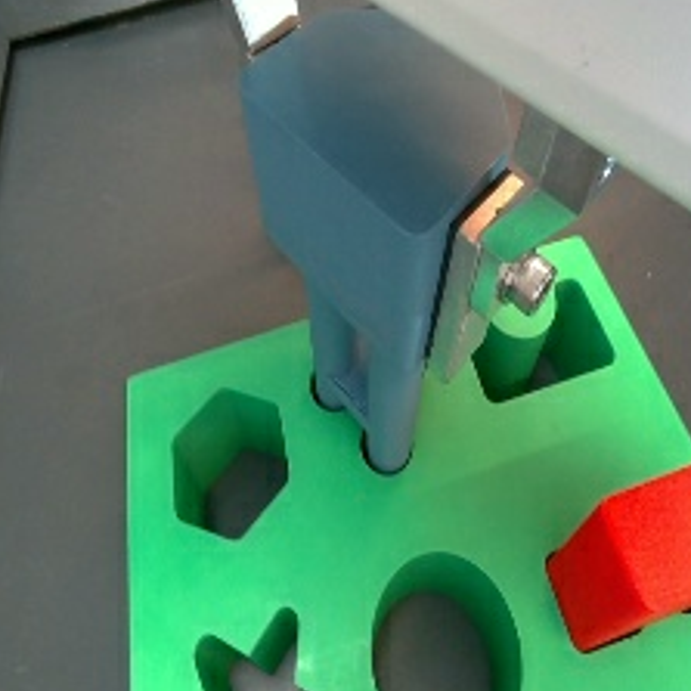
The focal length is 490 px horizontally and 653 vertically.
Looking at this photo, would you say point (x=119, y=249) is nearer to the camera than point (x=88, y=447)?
no

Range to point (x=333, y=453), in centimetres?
Relative to the camera, point (x=333, y=453) sits at a depth of 20.4 centimeters.

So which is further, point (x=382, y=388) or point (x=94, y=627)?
Of point (x=382, y=388) and point (x=94, y=627), the more remote from the camera is point (x=94, y=627).

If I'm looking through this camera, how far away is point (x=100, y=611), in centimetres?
The camera's distance to point (x=100, y=611) comes out to 22.8 centimeters.

